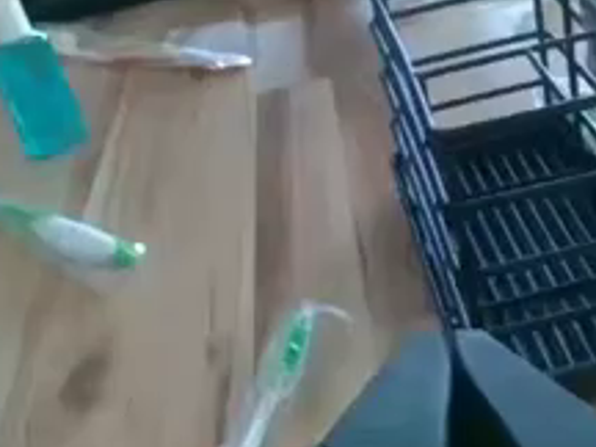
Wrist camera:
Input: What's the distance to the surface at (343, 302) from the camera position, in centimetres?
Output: Roughly 34.2 cm
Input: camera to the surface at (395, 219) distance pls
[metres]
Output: Roughly 0.378 m
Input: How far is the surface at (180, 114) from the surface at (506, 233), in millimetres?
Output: Roughly 247 mm
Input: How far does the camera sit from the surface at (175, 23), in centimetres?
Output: Roughly 66.0 cm
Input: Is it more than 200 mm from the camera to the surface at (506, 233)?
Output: Yes
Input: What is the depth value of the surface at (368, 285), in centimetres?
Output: Roughly 34.5 cm
